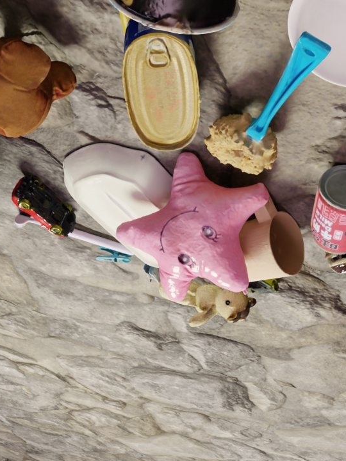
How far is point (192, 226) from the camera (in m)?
0.688
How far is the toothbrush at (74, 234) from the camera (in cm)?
90.9
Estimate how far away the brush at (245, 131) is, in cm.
55.9
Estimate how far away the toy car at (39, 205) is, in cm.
83.7
